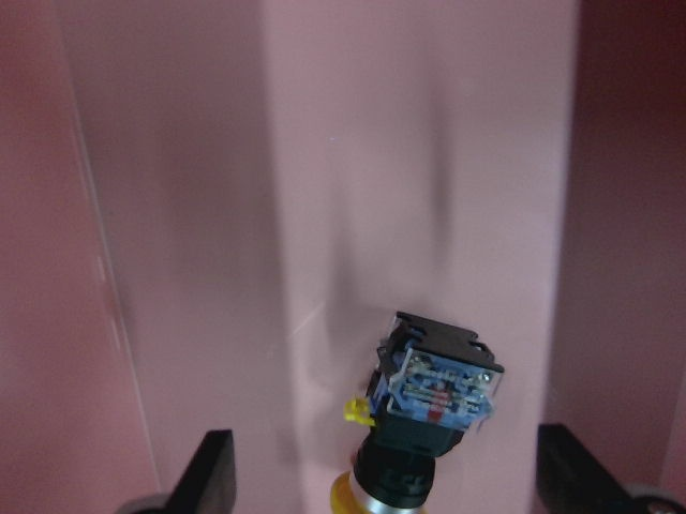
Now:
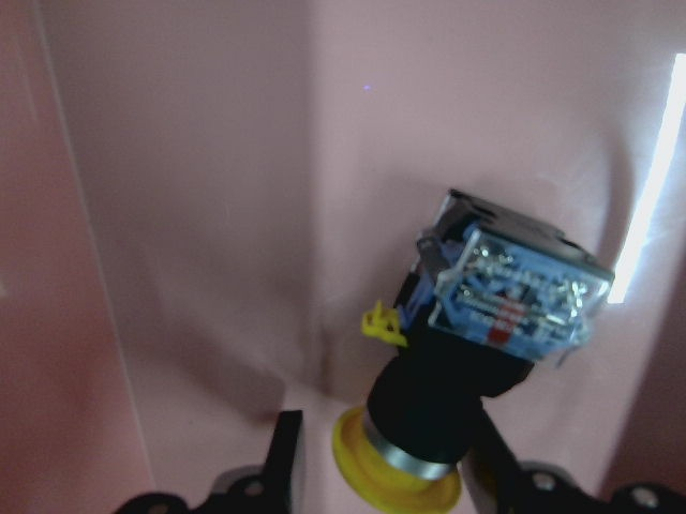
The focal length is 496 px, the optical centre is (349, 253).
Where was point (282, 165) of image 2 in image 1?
[277, 304]
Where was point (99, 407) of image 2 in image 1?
[147, 491]
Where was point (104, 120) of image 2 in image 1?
[152, 286]
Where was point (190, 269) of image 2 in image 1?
[213, 381]
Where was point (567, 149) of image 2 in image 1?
[473, 278]
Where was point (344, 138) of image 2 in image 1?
[319, 283]
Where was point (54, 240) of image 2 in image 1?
[118, 371]
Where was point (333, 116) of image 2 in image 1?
[310, 270]
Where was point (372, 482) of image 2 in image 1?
out of view
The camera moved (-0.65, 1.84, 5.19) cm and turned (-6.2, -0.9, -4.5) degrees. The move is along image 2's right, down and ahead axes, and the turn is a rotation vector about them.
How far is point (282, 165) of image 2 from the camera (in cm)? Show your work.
In image 1: (277, 304)
Lens distortion: small
Without the rotation = (277, 304) rotated by (6.2, 0.9, 4.5) degrees = (284, 245)
Shift in y = 245 - 165 = 80 px
Pixels from centre = 245 - 253 = -8 px
Depth = (focal length * move down - pixels from centre * move ahead) / shift = (496 * 1.84 - (-8) * 5.19) / 80 = (912.64 - (-41.52)) / 80 = 954.16 / 80 = 11.9 cm
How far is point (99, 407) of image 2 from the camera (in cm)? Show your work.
In image 1: (147, 491)
Lens distortion: small
Without the rotation = (147, 491) rotated by (6.2, 0.9, 4.5) degrees = (149, 412)
Shift in x = 149 - 99 = 50 px
Pixels from centre = 149 - 349 = -200 px
Depth = (focal length * move right - pixels from centre * move ahead) / shift = (496 * (-0.65) - (-200) * 5.19) / 50 = (-322.4 - (-1038)) / 50 = 715.6 / 50 = 14.3 cm
